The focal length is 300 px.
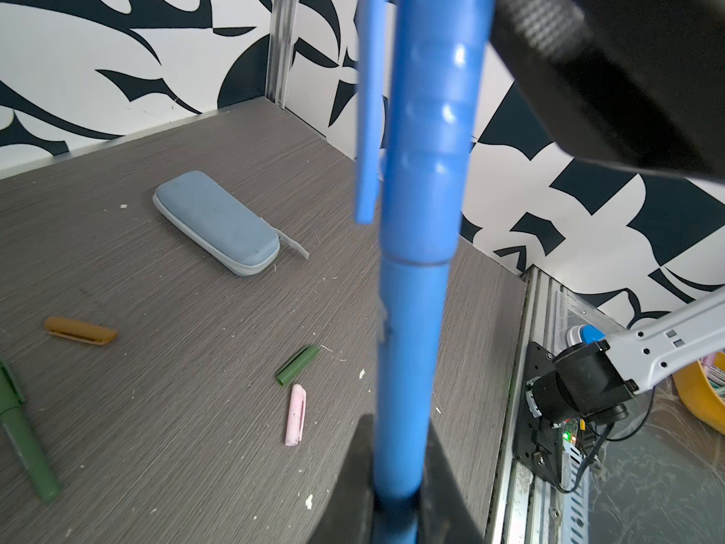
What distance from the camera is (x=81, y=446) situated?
297mm

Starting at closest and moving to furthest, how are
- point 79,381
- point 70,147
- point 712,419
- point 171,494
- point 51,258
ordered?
point 171,494, point 79,381, point 51,258, point 70,147, point 712,419

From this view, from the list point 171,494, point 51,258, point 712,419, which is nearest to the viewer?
point 171,494

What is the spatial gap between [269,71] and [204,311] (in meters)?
0.579

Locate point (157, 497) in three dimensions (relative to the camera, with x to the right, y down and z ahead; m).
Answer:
(-0.178, 0.184, 0.292)

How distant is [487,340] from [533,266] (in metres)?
0.275

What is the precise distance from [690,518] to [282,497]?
0.605 m

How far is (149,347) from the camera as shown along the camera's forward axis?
355 millimetres

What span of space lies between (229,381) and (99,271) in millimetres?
198

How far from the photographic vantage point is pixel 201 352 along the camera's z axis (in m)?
0.367

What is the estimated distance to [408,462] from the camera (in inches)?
2.40

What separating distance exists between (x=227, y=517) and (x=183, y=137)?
53.6cm

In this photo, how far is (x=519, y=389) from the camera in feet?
1.519

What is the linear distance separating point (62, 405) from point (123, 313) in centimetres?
9.2

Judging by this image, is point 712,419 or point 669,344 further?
point 712,419

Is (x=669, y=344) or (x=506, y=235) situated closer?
(x=669, y=344)

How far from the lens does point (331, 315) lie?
44.3 centimetres

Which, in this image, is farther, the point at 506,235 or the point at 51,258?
the point at 506,235

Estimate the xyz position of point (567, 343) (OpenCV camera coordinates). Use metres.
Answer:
(0.397, 0.129, 0.553)

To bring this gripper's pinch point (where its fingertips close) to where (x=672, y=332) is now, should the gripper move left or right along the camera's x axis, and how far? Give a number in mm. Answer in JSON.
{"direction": "right", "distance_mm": 332}

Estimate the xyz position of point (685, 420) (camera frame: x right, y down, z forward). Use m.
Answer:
(0.631, 0.272, 0.539)

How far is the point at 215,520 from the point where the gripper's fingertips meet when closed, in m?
0.289

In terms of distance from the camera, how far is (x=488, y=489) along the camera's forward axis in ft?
1.226

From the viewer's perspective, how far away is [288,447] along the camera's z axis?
33.9cm

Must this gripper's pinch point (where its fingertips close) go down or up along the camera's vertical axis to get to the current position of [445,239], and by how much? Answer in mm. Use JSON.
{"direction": "up", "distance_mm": 52}

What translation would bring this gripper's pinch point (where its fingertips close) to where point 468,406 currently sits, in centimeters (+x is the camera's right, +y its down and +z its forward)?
(14.5, 13.2, 33.2)

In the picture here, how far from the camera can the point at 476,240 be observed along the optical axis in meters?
0.706
